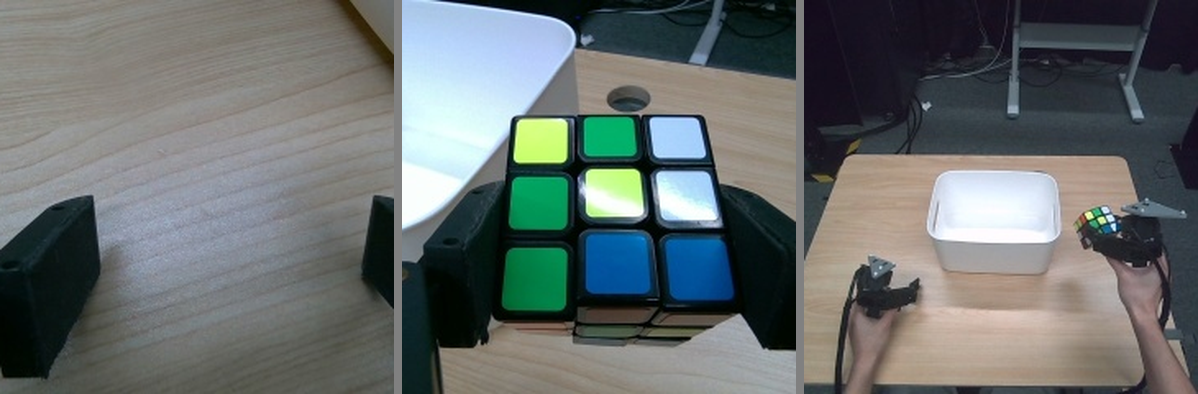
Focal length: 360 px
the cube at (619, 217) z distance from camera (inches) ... 3.5
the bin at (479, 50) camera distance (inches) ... 10.7
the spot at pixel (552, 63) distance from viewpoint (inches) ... 10.0
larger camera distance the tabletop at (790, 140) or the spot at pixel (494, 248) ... tabletop at (790, 140)
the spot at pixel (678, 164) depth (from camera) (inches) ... 3.8
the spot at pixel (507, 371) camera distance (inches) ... 9.4
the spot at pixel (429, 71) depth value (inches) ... 12.1
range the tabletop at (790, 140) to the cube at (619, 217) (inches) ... 13.0
